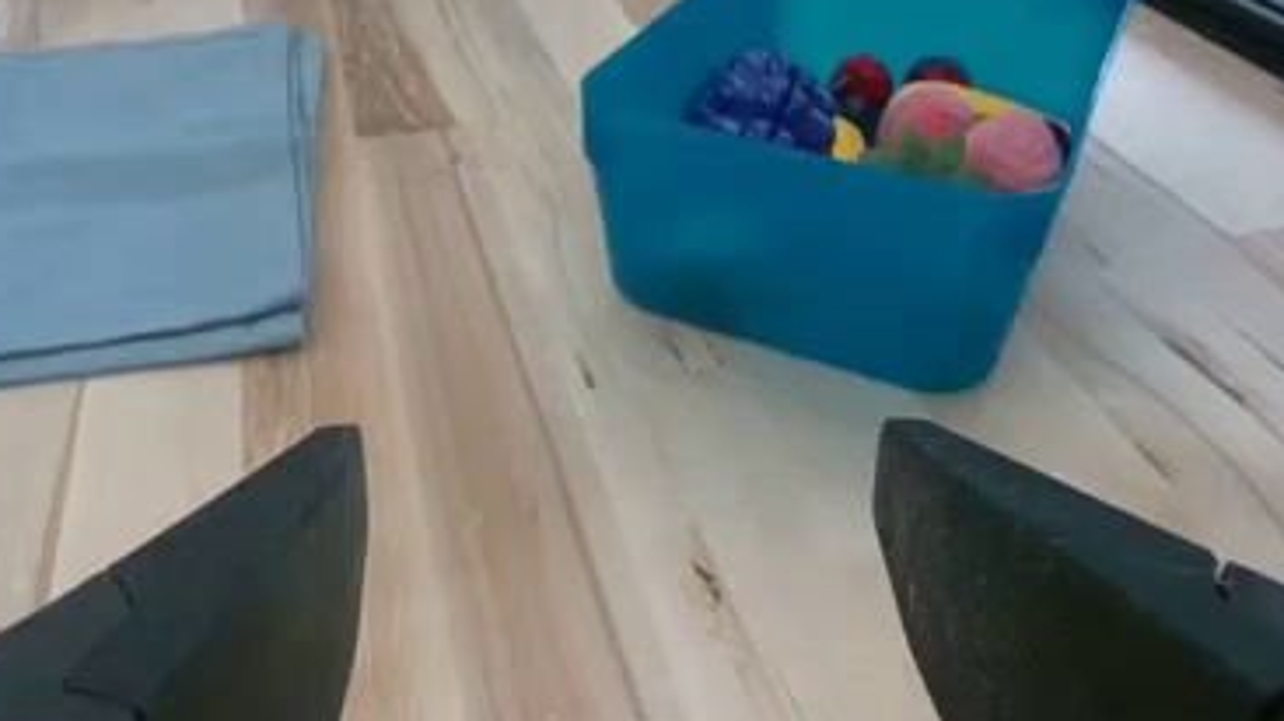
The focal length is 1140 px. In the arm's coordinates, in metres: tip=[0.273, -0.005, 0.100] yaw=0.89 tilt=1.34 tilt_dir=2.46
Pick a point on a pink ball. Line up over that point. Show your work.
Pink ball: pixel (1012, 155)
Going straight down, the gripper lands: below the picture
Offset right in the picture: about 0.133 m
Offset up in the picture: about 0.211 m
Picture right, in the arm's axes = (cos(yaw), sin(yaw)) = (cos(0.89), sin(0.89)) = (0.629, 0.777)
Picture up, in the arm's axes = (-sin(yaw), cos(yaw)) = (-0.777, 0.629)
Move = offset right * picture right + offset up * picture up = 0.133 * (0.629, 0.777) + 0.211 * (-0.777, 0.629) = (-0.080, 0.236) m
New position = tip + move = (0.273, -0.005) + (-0.080, 0.236) = (0.193, 0.231) m
Length of the move = sqrt((-0.080)^2 + 0.236^2) = 0.249 m
Lined up to begin with (within 0.02 m)? 0.249 >= 0.02, so no
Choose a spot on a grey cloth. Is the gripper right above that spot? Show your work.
Grey cloth: pixel (15, 215)
Going straight down, the gripper lands: below the picture
Offset right in the picture: about -0.185 m
Offset up in the picture: about 0.252 m
Picture right, in the arm's axes = (cos(yaw), sin(yaw)) = (cos(0.89), sin(0.89)) = (0.629, 0.777)
Picture up, in the arm's axes = (-sin(yaw), cos(yaw)) = (-0.777, 0.629)
Move = offset right * picture right + offset up * picture up = -0.185 * (0.629, 0.777) + 0.252 * (-0.777, 0.629) = (-0.312, 0.015) m
New position = tip + move = (0.273, -0.005) + (-0.312, 0.015) = (-0.039, 0.010) m
Length of the move = sqrt((-0.312)^2 + 0.015^2) = 0.312 m
Lined up (within 0.02 m)? 0.312 >= 0.02, so no
